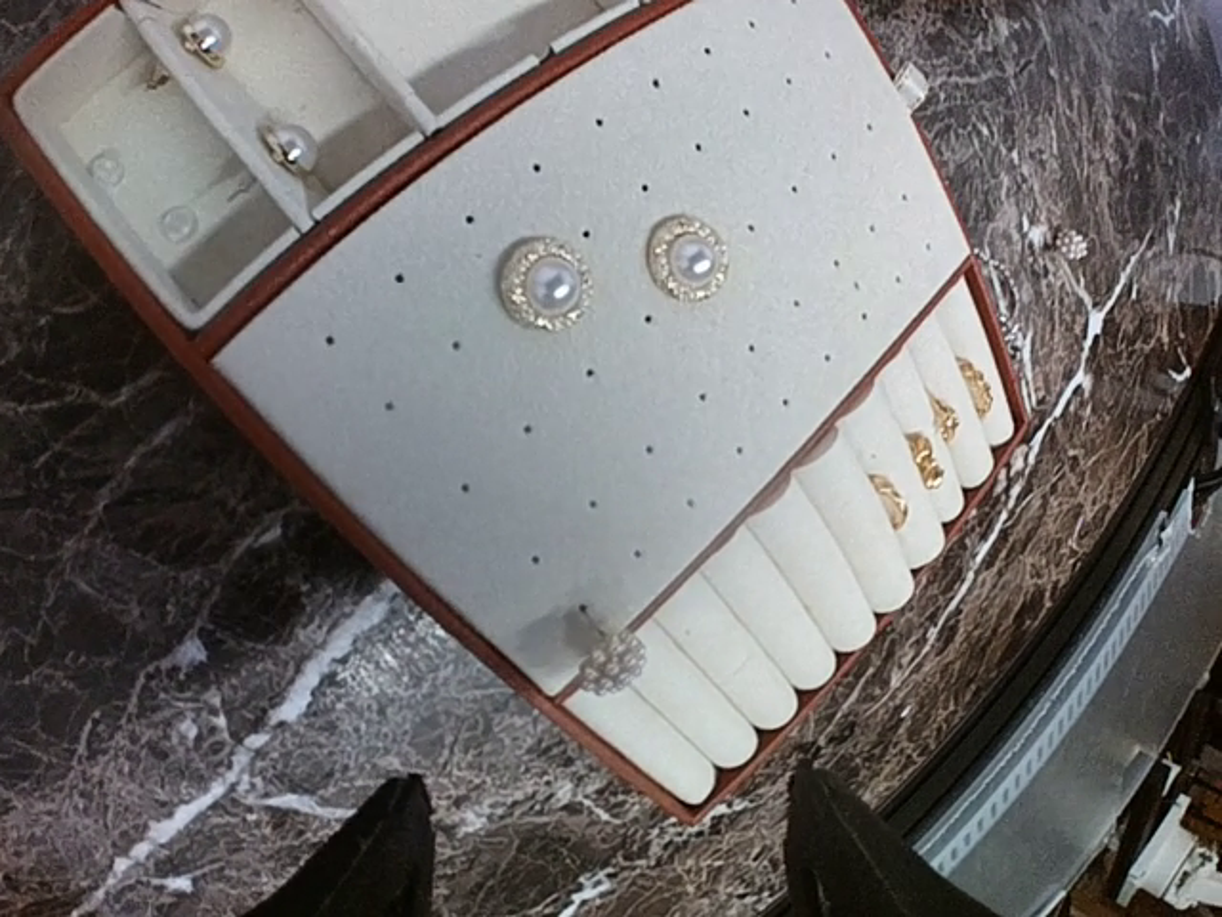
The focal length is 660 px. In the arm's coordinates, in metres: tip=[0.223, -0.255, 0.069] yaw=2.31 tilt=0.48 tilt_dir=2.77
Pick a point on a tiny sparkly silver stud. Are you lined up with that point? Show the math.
Tiny sparkly silver stud: pixel (690, 256)
Where the gripper would land: (535, 707)
Gap right in the image ≈ 0.030 m
Gap up in the image ≈ 0.084 m
Image right, in the arm's axes = (cos(yaw), sin(yaw)) = (cos(2.31), sin(2.31)) = (-0.674, 0.739)
Image up, in the arm's axes = (-sin(yaw), cos(yaw)) = (-0.739, -0.674)
Move = gap right × image right + gap up × image up = 0.030 × (-0.674, 0.739) + 0.084 × (-0.739, -0.674) = (-0.082, -0.034) m
Goal = tip + move = (0.223, -0.255) + (-0.082, -0.034) = (0.141, -0.289) m
Distance to move = √((-0.082)² + (-0.034)²) = 0.089 m
Lined up (within 0.02 m)? 0.089 ≥ 0.02, so no
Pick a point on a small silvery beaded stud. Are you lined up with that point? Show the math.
Small silvery beaded stud: pixel (613, 667)
Where the gripper would land: (535, 707)
Gap right in the image ≈ 0.011 m
Gap up in the image ≈ 0.013 m
Image right, in the arm's axes = (cos(yaw), sin(yaw)) = (cos(2.31), sin(2.31)) = (-0.674, 0.739)
Image up, in the arm's axes = (-sin(yaw), cos(yaw)) = (-0.739, -0.674)
Move = gap right × image right + gap up × image up = 0.011 × (-0.674, 0.739) + 0.013 × (-0.739, -0.674) = (-0.017, -0.001) m
Goal = tip + move = (0.223, -0.255) + (-0.017, -0.001) = (0.206, -0.256) m
Distance to move = √((-0.017)² + (-0.001)²) = 0.017 m
Lined up (within 0.02 m)? 0.017 < 0.02, so yes
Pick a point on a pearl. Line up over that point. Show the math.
Pearl: pixel (554, 281)
Where the gripper would land: (535, 707)
Gap right in the image ≈ 0.005 m
Gap up in the image ≈ 0.080 m
Image right, in the arm's axes = (cos(yaw), sin(yaw)) = (cos(2.31), sin(2.31)) = (-0.674, 0.739)
Image up, in the arm's axes = (-sin(yaw), cos(yaw)) = (-0.739, -0.674)
Move = gap right × image right + gap up × image up = 0.005 × (-0.674, 0.739) + 0.080 × (-0.739, -0.674) = (-0.062, -0.050) m
Goal = tip + move = (0.223, -0.255) + (-0.062, -0.050) = (0.161, -0.305) m
Distance to move = √((-0.062)² + (-0.050)²) = 0.080 m
Lined up before the move (within 0.02 m)? 0.080 ≥ 0.02, so no
